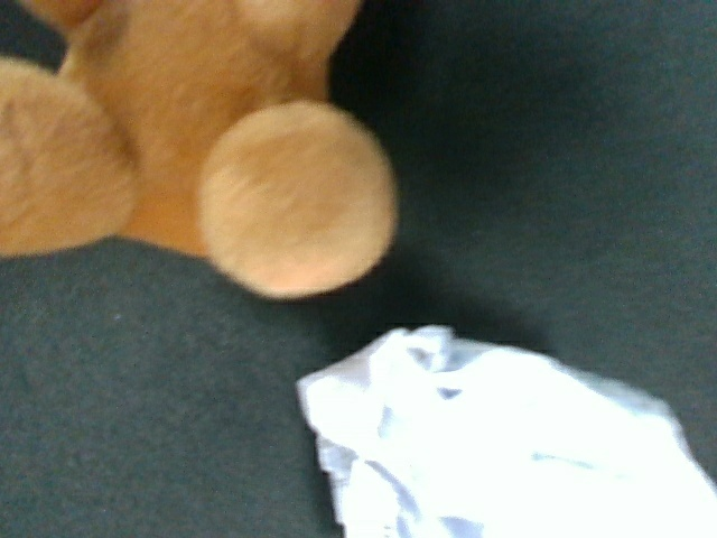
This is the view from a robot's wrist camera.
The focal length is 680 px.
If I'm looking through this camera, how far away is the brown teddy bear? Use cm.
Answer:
Measured from the camera, the brown teddy bear is 12.0 cm away.
